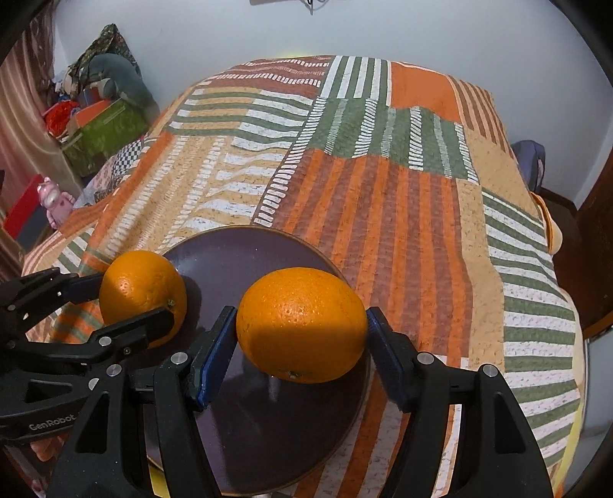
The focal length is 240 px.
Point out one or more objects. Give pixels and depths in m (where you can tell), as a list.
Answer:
- pink toy (53,199)
- dark purple plate (245,248): 0.173 m

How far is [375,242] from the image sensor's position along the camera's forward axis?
7.04 inches

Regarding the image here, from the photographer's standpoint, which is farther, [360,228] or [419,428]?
[360,228]

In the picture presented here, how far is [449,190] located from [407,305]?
0.443 ft

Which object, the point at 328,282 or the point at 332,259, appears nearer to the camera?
the point at 328,282

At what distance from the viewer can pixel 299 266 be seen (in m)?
0.156

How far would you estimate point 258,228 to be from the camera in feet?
0.582

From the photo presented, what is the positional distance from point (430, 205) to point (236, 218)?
0.178 meters

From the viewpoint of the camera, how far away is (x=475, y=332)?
12.4cm

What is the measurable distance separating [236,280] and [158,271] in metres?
0.057

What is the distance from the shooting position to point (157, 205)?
233 millimetres

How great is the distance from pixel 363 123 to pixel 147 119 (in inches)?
60.07

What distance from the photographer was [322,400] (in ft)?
0.372

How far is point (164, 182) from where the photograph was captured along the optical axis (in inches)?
9.55

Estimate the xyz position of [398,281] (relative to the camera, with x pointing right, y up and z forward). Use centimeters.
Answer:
(7.0, -2.0, 15.7)

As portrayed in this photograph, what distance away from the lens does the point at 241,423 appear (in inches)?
4.51

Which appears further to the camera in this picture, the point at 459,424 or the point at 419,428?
the point at 459,424

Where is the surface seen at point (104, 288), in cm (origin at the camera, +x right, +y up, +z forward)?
(-12.4, -2.2, 11.1)
